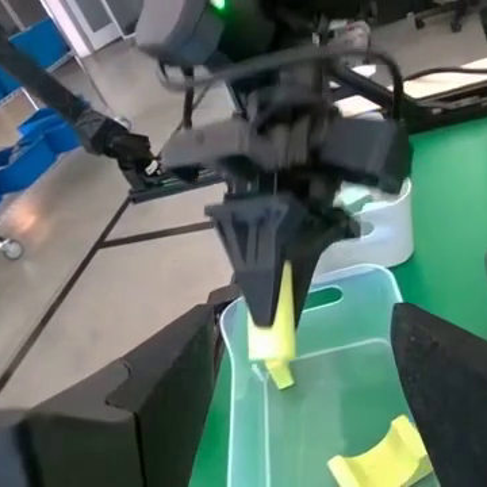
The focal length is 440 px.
Query: Does the bin located at (360, 292) sit on the left-hand side of the gripper in this picture? True or false?
Result: false
Query: What is the current distance between the fingertips and the cylinder located at (275, 323)? Reply in plain English.
Result: The distance from the fingertips to the cylinder located at (275, 323) is 15.3 cm.
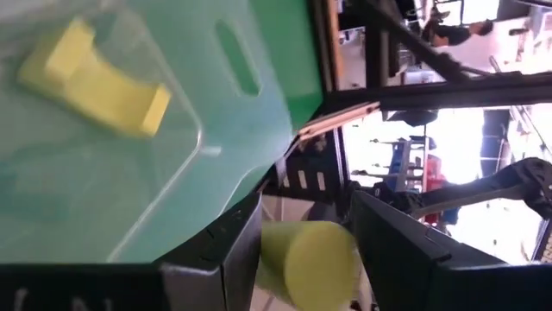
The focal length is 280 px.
Query: Does the yellow arch block sit on the left-hand side of the gripper in this picture? True or false?
Result: true
Query: What is the current distance between the fingertips and the yellow cylinder? Reply in plain English.
Result: The distance from the fingertips to the yellow cylinder is 3.3 cm.
